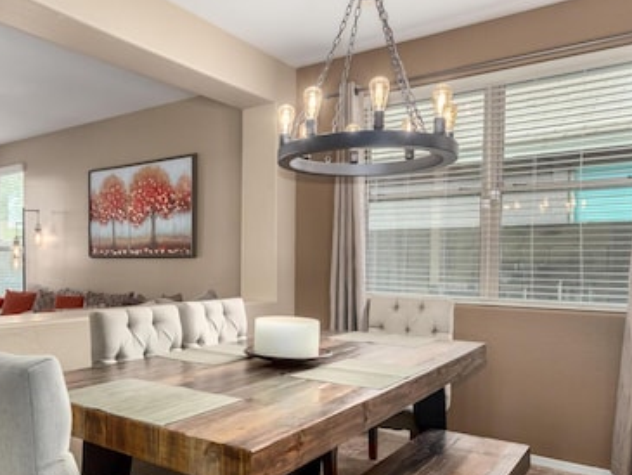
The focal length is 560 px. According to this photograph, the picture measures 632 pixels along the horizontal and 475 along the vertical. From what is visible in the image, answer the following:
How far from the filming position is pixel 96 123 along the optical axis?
547cm

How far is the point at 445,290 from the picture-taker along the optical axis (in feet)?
12.6

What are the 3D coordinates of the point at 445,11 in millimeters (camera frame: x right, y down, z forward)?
(744, -1342, 3580)

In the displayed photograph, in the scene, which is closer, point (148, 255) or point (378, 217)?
point (378, 217)

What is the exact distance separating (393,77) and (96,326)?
268 cm

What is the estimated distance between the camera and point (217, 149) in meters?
4.61

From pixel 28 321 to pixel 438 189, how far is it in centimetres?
267

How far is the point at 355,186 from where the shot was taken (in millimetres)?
3937

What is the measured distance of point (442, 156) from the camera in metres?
2.23

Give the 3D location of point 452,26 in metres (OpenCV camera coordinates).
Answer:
(0.83, -1.31, 3.77)

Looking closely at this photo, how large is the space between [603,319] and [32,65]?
13.2ft

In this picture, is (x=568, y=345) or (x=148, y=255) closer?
(x=568, y=345)

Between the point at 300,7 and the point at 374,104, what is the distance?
1.57m

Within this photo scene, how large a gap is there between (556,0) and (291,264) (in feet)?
7.60

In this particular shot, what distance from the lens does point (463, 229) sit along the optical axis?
3.82 meters

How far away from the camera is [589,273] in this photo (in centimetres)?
348

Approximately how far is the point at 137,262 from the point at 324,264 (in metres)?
1.95

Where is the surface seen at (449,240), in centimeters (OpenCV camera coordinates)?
(84, 2, 386)

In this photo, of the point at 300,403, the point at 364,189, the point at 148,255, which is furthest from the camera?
the point at 148,255

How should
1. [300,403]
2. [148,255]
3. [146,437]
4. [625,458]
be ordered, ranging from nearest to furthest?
[146,437]
[300,403]
[625,458]
[148,255]

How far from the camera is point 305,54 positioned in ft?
13.6

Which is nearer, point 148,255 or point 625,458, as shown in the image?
point 625,458

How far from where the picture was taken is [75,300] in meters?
4.74
